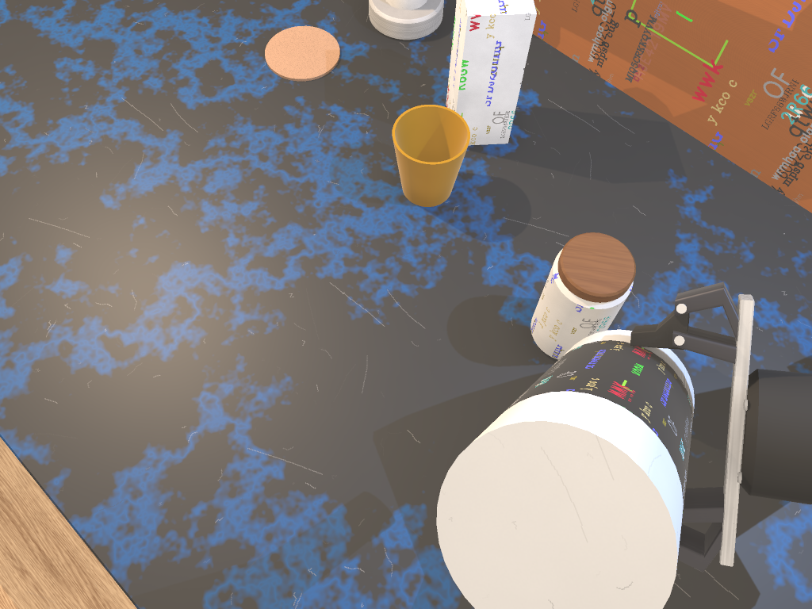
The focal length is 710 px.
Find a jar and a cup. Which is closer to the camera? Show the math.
Jar: at (582, 292), depth ≈ 64.7 cm
Cup: at (431, 144), depth ≈ 85.8 cm
Comparison: 64.7 < 85.8
Closer to the camera: jar
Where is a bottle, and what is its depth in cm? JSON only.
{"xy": [576, 485], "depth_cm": 21.9}
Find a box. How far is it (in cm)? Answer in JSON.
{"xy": [489, 64], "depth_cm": 79.3}
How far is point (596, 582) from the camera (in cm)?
22.0
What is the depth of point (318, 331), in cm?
78.0
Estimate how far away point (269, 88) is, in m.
0.949
